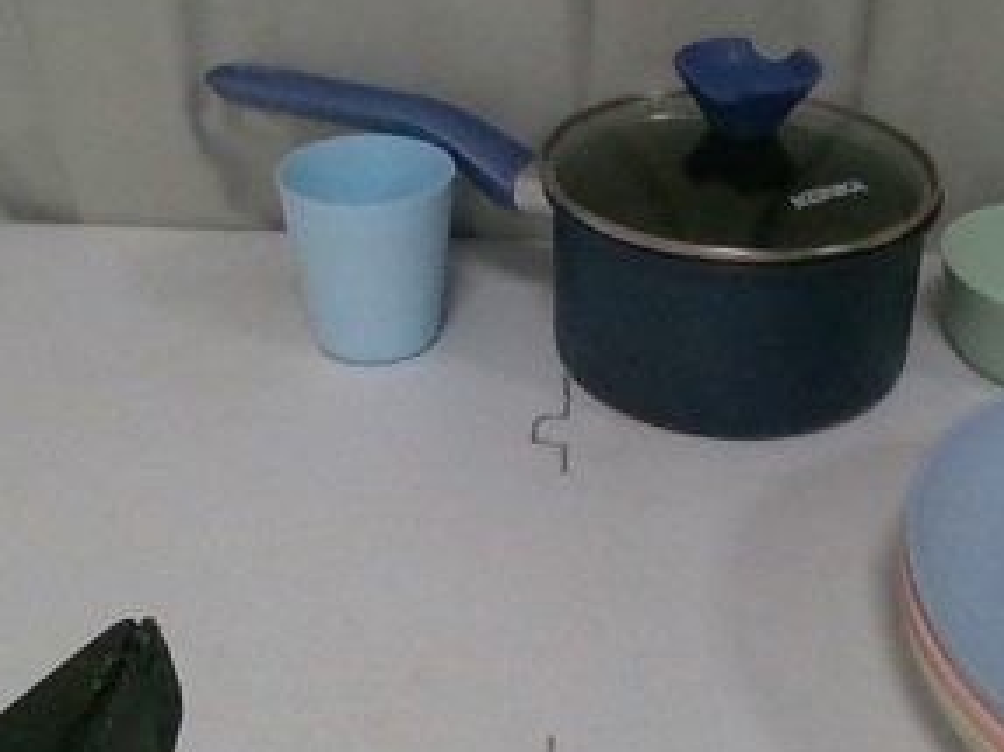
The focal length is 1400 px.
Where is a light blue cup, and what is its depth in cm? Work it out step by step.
Pixel: (383, 302)
Opposite edges: (365, 134), (365, 362)
Size in the image = 362 - 134 = 228 px
True size ~ 10.6 cm
Distance = focal length * true size / size in the image = 1400 * 10.6 / 228 = 65.1 cm
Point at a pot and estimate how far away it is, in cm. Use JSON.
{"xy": [746, 180], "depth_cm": 57.4}
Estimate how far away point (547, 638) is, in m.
0.475
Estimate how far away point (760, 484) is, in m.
0.553
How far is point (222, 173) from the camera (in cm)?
70.8
